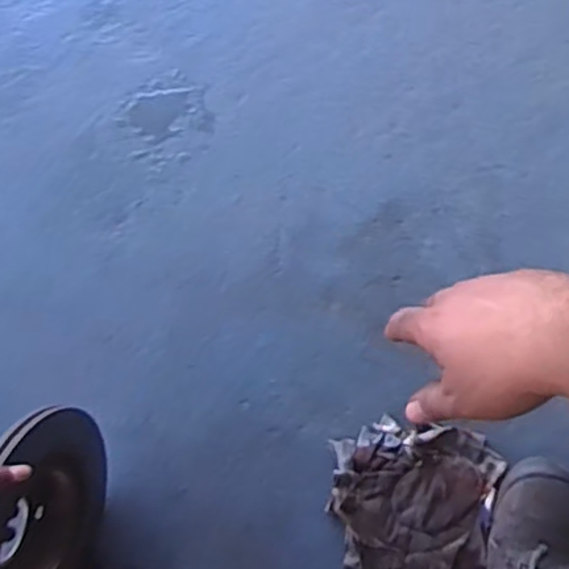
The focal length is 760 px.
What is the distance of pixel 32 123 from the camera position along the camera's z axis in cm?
105.2

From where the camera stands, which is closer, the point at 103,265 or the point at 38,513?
the point at 38,513

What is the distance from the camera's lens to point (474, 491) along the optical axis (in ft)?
2.61

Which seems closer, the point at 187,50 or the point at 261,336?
the point at 261,336

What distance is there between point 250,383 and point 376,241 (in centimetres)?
22.6

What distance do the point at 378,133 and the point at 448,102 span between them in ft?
0.31

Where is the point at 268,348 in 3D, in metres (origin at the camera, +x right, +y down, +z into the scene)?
(-0.019, 0.076, 0.902)

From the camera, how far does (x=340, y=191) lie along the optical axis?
926mm

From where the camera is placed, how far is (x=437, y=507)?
0.80 meters

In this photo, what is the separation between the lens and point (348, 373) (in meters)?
0.89

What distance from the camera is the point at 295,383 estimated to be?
88.8 centimetres

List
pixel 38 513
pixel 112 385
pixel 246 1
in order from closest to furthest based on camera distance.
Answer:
pixel 38 513 → pixel 112 385 → pixel 246 1

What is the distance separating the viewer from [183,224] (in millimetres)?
959

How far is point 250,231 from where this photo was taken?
937 millimetres

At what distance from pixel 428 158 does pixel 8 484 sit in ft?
1.90

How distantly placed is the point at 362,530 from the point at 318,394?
161 millimetres

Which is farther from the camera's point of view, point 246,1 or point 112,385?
point 246,1

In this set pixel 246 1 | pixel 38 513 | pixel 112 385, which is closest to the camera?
pixel 38 513

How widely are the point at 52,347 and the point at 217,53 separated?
43.5 cm

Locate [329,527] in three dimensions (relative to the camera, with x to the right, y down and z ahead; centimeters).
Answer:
(5.1, 26.9, 83.3)

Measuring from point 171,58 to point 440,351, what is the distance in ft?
2.48

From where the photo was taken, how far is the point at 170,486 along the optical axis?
89.1 centimetres

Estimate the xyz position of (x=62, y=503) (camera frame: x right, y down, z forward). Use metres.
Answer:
(-0.247, 0.245, 0.859)
